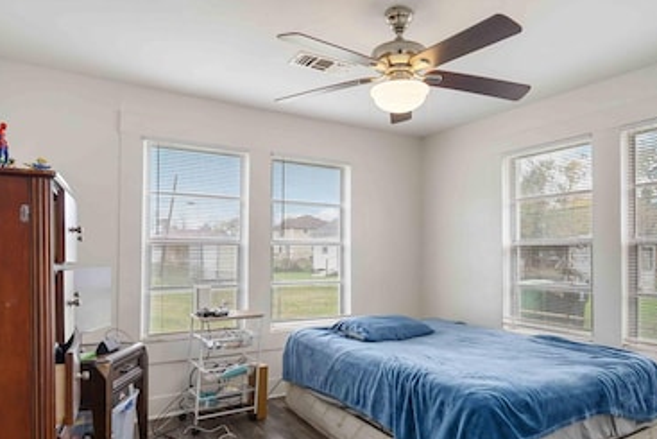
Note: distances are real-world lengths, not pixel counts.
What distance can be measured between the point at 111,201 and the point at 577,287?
386cm

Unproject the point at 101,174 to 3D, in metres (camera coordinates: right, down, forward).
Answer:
(-1.75, -0.32, 3.78)

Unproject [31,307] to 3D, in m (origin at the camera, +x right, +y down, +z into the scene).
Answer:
(-0.91, 0.28, 1.47)

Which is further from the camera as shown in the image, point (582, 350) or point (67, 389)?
point (582, 350)

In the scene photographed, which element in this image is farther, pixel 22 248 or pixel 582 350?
pixel 582 350

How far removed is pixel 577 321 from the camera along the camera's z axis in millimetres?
3557

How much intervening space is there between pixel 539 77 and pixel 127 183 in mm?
3350

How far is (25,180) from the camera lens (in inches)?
59.6

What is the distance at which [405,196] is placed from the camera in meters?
5.16

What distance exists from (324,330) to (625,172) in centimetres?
272

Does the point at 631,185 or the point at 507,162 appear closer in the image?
the point at 631,185

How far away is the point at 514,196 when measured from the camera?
425cm

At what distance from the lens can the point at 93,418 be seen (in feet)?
8.61

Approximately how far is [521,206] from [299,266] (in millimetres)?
2237

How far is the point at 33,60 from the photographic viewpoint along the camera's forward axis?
356cm

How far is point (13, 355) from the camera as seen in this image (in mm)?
1452

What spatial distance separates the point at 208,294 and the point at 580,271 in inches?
126

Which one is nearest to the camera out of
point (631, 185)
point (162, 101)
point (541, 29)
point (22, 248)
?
point (22, 248)

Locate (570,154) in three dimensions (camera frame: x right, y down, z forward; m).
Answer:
(2.09, -0.54, 3.78)

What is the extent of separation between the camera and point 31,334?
57.7 inches

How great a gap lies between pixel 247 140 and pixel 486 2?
2.46 metres

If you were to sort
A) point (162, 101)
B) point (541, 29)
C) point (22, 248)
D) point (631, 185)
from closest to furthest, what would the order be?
point (22, 248)
point (541, 29)
point (631, 185)
point (162, 101)

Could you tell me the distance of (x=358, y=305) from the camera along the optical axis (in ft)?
15.6
